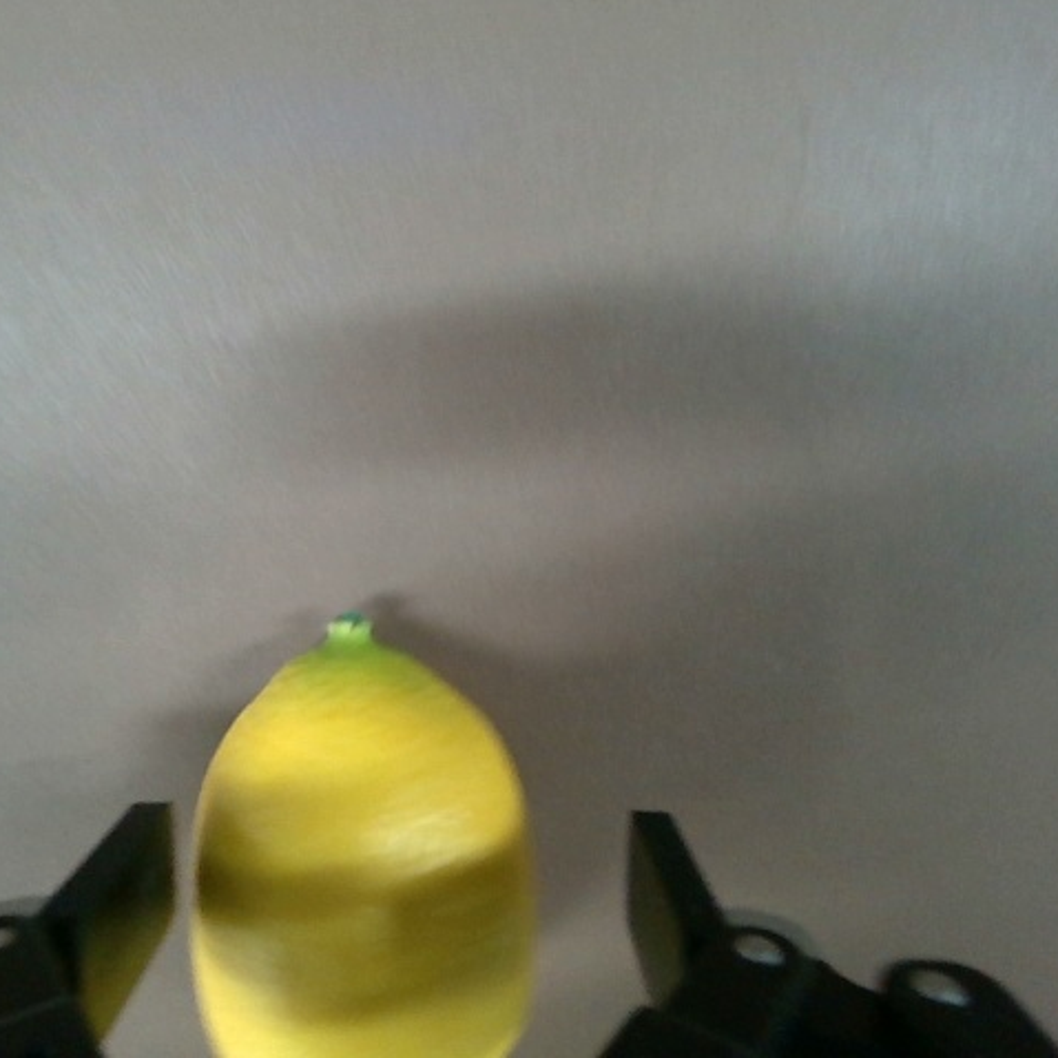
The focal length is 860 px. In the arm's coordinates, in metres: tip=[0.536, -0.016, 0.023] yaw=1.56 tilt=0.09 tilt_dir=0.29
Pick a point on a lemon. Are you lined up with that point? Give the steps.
Lemon: at (364, 915)
Spot straight below the gripper: (402, 860)
Gap right in the picture ≈ -0.005 m
Gap up in the picture ≈ 0.006 m (as if seen from straight overhead; perspective puts the point's pixel below the landing spot)
Picture right, in the arm's axes = (cos(yaw), sin(yaw)) = (cos(1.56), sin(1.56)) = (0.011, 1.000)
Picture up, in the arm's axes = (-sin(yaw), cos(yaw)) = (-1.000, 0.011)
Move = gap right × picture right + gap up × picture up = -0.005 × (0.011, 1.000) + 0.006 × (-1.000, 0.011) = (-0.006, -0.005) m
Goal = tip + move = (0.536, -0.016) + (-0.006, -0.005) = (0.530, -0.021) m
Distance to move = √((-0.006)² + (-0.005)²) = 0.008 m
Lined up (within 0.02 m)? 0.008 < 0.02, so yes
